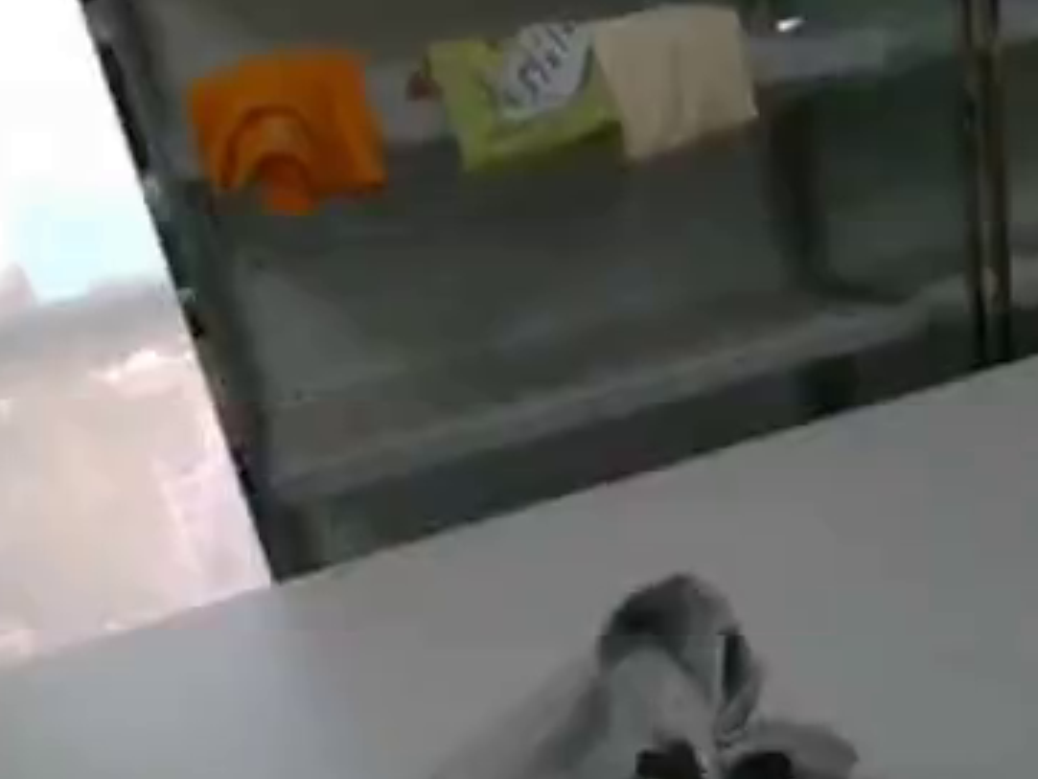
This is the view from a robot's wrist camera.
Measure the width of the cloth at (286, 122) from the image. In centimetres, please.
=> 18.0cm.
